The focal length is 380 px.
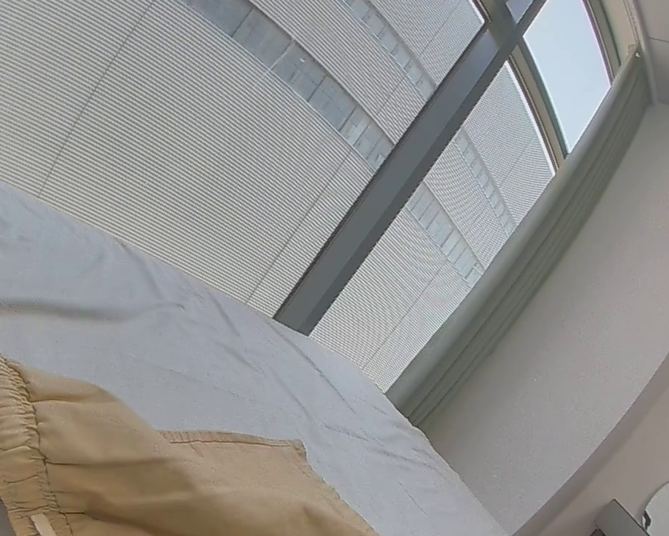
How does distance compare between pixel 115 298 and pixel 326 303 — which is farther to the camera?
pixel 326 303

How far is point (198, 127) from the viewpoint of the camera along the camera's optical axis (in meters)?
1.175

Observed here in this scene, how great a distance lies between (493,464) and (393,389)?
0.654 metres

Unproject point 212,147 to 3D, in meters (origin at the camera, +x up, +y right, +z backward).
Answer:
(0.401, -0.371, -1.224)

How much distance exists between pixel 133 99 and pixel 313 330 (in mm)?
1072

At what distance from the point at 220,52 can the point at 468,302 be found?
1.510m

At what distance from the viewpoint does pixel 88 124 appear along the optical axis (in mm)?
972

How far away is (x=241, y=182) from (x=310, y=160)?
0.911 ft

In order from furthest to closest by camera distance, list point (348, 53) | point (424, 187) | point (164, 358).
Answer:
point (424, 187) → point (348, 53) → point (164, 358)

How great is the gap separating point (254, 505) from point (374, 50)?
1586 mm

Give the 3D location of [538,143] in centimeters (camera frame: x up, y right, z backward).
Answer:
(69.8, 109.2, -206.2)

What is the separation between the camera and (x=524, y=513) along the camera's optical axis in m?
1.582

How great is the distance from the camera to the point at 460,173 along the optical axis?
5.837ft

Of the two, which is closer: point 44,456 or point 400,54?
point 44,456

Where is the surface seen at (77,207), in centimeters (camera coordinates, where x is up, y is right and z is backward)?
(22.3, -74.3, -100.7)

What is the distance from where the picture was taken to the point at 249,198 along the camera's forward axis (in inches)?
53.42

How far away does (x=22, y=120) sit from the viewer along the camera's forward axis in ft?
2.790

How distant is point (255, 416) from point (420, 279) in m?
1.437

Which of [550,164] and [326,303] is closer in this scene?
[326,303]

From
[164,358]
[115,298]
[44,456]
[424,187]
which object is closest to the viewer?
[44,456]

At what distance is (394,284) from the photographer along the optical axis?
69.56 inches

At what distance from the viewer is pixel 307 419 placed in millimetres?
658

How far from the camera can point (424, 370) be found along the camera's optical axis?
74.01 inches
